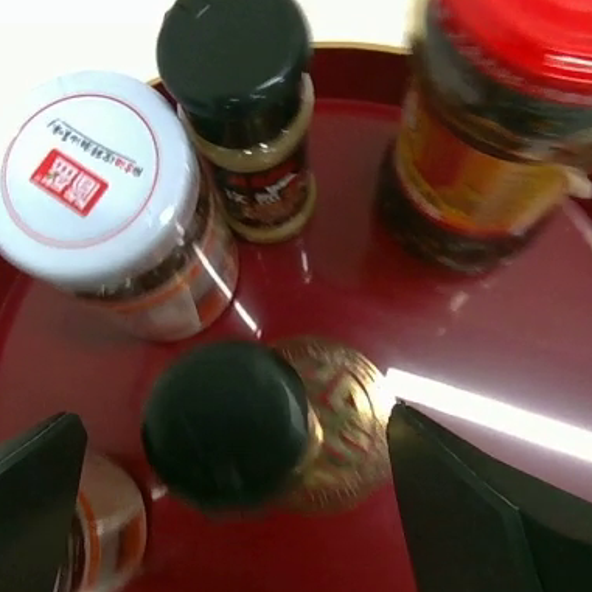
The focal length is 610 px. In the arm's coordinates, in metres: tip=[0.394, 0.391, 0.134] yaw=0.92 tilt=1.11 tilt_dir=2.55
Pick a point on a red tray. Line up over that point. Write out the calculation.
Red tray: pixel (574, 359)
Where the gripper would land: (233, 424)
Offset right in the image ≈ 0.118 m
Offset up in the image ≈ 0.032 m
Image right, in the arm's axes = (cos(yaw), sin(yaw)) = (cos(0.92), sin(0.92)) = (0.606, 0.796)
Image up, in the arm's axes = (-sin(yaw), cos(yaw)) = (-0.796, 0.606)
Move = offset right × image right + offset up × image up = 0.118 × (0.606, 0.796) + 0.032 × (-0.796, 0.606) = (0.046, 0.113) m
New position = tip + move = (0.394, 0.391) + (0.046, 0.113) = (0.440, 0.504) m
Length of the move = √(0.046² + 0.113²) = 0.122 m
Lined up before moving (within 0.02 m)? 0.122 ≥ 0.02, so no
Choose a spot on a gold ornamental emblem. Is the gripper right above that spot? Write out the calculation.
Gold ornamental emblem: pixel (347, 465)
Where the gripper would land: (233, 424)
Offset right in the image ≈ 0.029 m
Offset up in the image ≈ -0.007 m
Image right, in the arm's axes = (cos(yaw), sin(yaw)) = (cos(0.92), sin(0.92)) = (0.606, 0.796)
Image up, in the arm's axes = (-sin(yaw), cos(yaw)) = (-0.796, 0.606)
Move = offset right × image right + offset up × image up = 0.029 × (0.606, 0.796) + (-0.007) × (-0.796, 0.606) = (0.023, 0.019) m
New position = tip + move = (0.394, 0.391) + (0.023, 0.019) = (0.417, 0.410) m
Length of the move = √(0.023² + 0.019²) = 0.030 m
Lined up (within 0.02 m)? 0.030 ≥ 0.02, so no
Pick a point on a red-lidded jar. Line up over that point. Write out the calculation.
Red-lidded jar: pixel (543, 64)
Where the gripper would land: (233, 424)
Offset right in the image ≈ 0.067 m
Offset up in the image ≈ 0.062 m
Image right, in the arm's axes = (cos(yaw), sin(yaw)) = (cos(0.92), sin(0.92)) = (0.606, 0.796)
Image up, in the arm's axes = (-sin(yaw), cos(yaw)) = (-0.796, 0.606)
Move = offset right × image right + offset up × image up = 0.067 × (0.606, 0.796) + 0.062 × (-0.796, 0.606) = (-0.009, 0.091) m
New position = tip + move = (0.394, 0.391) + (-0.009, 0.091) = (0.385, 0.482) m
Length of the move = √((-0.009)² + 0.091²) = 0.091 m
Lined up before moving (within 0.02 m)? 0.091 ≥ 0.02, so no
